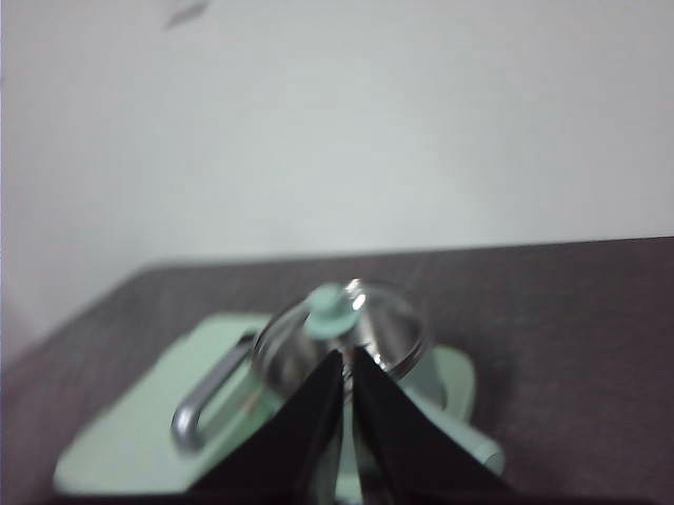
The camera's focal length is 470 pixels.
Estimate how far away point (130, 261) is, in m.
1.155
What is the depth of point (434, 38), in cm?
63.7
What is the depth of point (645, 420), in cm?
42.4
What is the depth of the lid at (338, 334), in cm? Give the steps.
Physical size ≈ 15.4 cm
Opposite edges: (254, 348), (422, 321)
Size in the image = sqrt((422 - 254)^2 + (348 - 321)^2) = 170 px
Distance = focal length * physical size / size in the image = 470 * 15.4 / 170 = 42.6 cm
